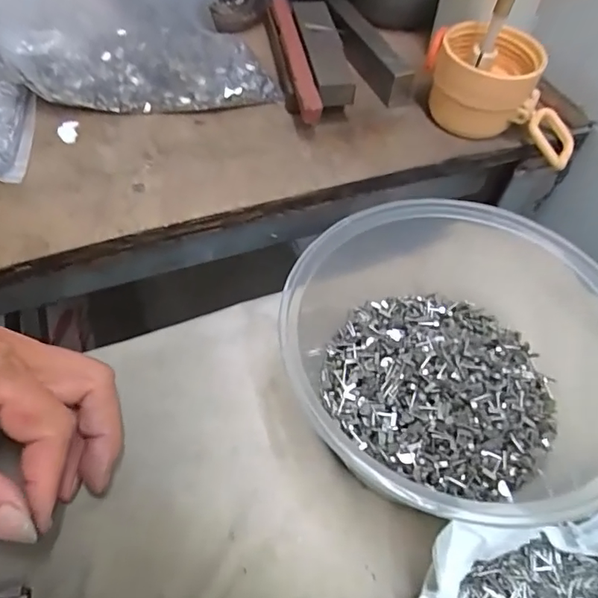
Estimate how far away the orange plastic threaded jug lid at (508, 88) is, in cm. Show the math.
Endpoints: (439, 29), (564, 168)
Physical span ≈ 12.0 cm
Span in the image = √((564 − 439)² + (168 − 29)²) = 187 px
Focal length ≈ 500 px
Distance from the camera = focal length × physical span ÷ span in the image = 500 × 12.0 ÷ 187 = 32.1 cm
